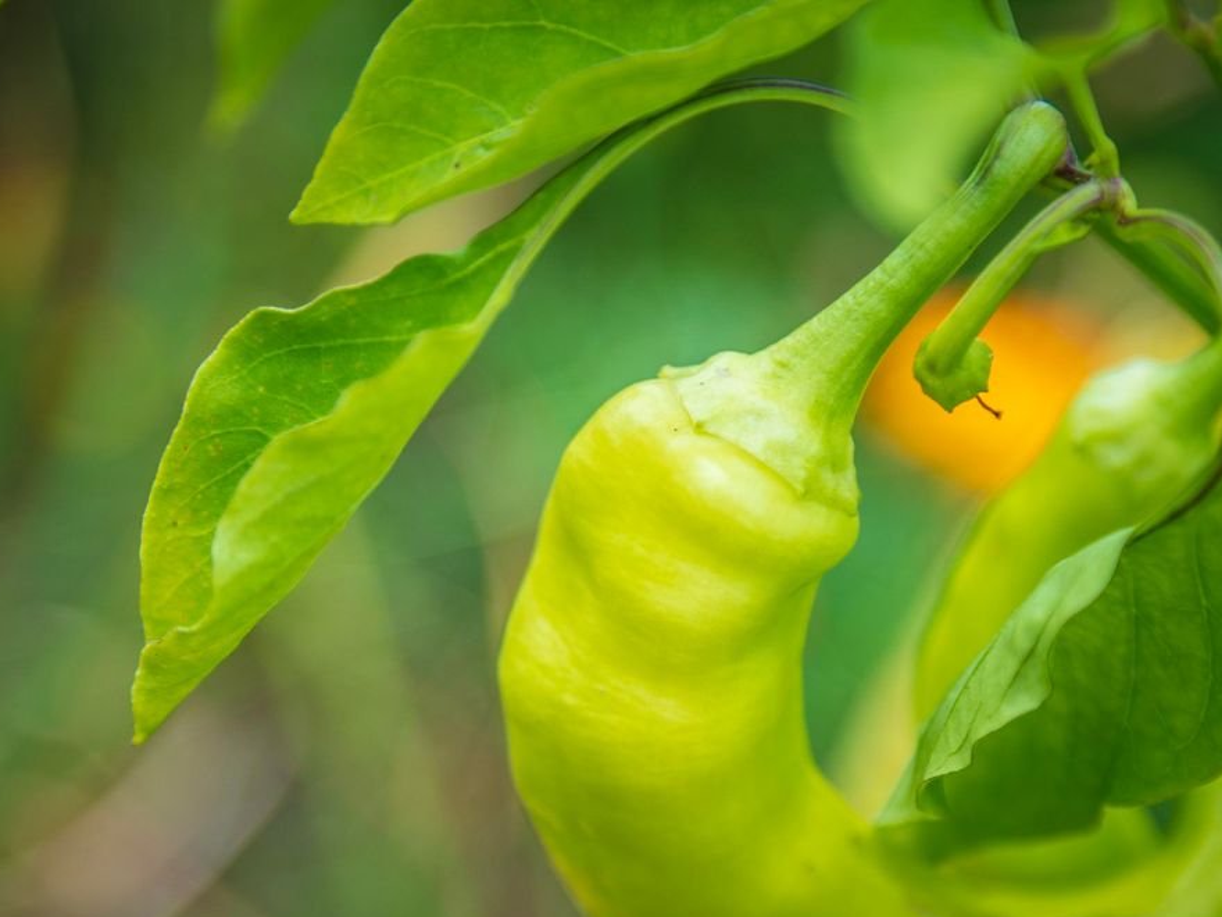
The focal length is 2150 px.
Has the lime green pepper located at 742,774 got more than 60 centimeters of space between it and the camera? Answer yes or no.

No.

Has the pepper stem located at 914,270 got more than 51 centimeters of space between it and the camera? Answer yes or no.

No.

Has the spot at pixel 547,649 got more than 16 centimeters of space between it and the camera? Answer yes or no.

Yes.

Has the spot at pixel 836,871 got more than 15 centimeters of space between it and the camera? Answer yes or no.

Yes.

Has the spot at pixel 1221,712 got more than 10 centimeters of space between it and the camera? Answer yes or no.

Yes.

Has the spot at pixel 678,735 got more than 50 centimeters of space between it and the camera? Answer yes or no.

No.

